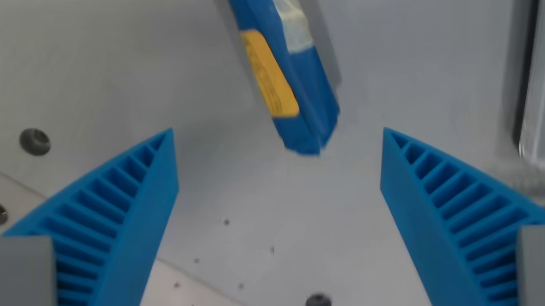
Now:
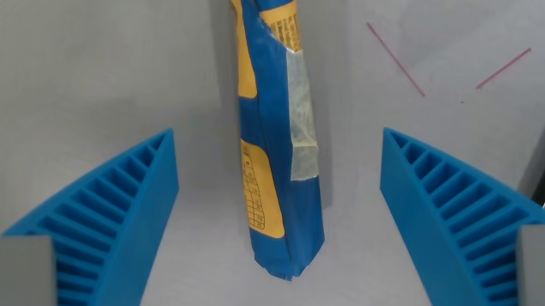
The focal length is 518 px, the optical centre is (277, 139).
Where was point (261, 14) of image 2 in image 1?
out of view
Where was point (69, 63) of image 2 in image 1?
[78, 6]
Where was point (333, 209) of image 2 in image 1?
[345, 84]
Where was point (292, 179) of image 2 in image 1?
[290, 50]
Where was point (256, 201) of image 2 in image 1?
[269, 87]
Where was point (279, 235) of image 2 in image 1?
[296, 112]
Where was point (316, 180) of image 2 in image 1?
[313, 47]
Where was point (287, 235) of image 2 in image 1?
[302, 109]
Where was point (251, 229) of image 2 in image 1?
[273, 117]
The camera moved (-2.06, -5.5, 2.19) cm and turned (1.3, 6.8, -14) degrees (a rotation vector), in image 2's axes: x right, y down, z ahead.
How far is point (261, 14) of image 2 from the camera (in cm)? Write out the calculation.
Match in image 1: out of view, so can't triangulate
Estimated depth ~ 19.5 cm
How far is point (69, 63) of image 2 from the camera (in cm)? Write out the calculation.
Match in image 1: (78, 6)
Lens distortion: small
With the camera's turn undone = (78, 6) rotated by (-1.3, -6.8, 14) degrees = (45, -42)
Disparity in y = -42 - 63 = -105 px
Pixels from centre = -42 - 139 = -181 px
Depth = (focal length * move down - pixels from centre * move ahead) / disparity = (518 * (-5.5) - (-181) * 2.19) / (-105) = (-2849 - (-396.39)) / (-105) = -2452.61 / (-105) = 23.4 cm
